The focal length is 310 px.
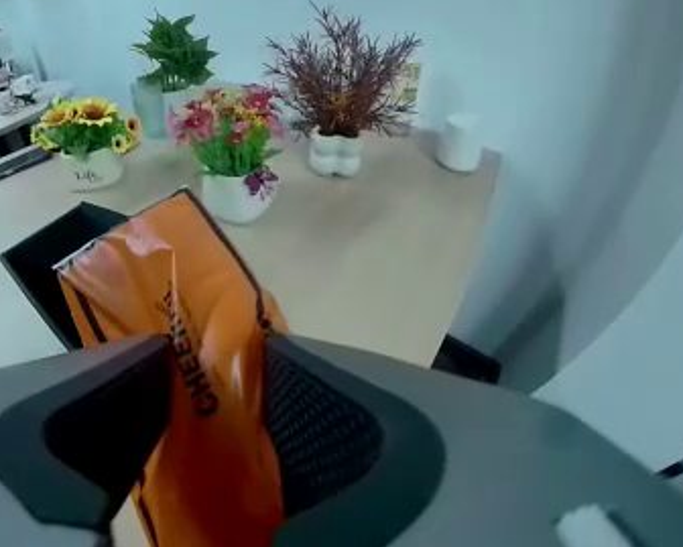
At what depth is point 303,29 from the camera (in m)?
0.692

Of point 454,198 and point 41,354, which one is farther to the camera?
point 454,198

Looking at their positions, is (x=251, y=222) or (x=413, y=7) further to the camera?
(x=413, y=7)

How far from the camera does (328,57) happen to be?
15.92 inches

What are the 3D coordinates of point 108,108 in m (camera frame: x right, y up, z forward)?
(-0.379, 0.268, 0.357)

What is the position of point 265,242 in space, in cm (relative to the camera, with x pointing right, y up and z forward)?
(-10.3, 4.0, 41.7)

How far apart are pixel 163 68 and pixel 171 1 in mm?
635

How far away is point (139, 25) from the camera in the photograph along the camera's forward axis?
863mm

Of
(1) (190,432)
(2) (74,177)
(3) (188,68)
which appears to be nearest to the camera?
(1) (190,432)

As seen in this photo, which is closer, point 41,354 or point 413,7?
point 41,354

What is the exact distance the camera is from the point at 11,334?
233 millimetres

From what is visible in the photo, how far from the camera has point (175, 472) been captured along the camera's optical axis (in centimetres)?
10.4

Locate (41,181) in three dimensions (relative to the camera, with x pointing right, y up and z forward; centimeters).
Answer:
(-60.3, 15.8, 40.5)

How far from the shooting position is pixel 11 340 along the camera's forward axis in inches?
9.06

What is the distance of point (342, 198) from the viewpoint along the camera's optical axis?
1.672 feet

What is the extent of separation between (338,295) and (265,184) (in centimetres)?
17.1

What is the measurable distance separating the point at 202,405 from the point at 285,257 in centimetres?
31.0

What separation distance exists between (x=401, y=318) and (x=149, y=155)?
0.568 meters

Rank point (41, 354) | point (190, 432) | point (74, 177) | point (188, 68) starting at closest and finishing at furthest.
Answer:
point (190, 432) < point (41, 354) < point (74, 177) < point (188, 68)

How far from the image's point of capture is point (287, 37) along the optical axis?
724 mm

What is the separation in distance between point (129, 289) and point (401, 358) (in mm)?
290

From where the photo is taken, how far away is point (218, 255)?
112mm

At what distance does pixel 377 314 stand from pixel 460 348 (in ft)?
2.756
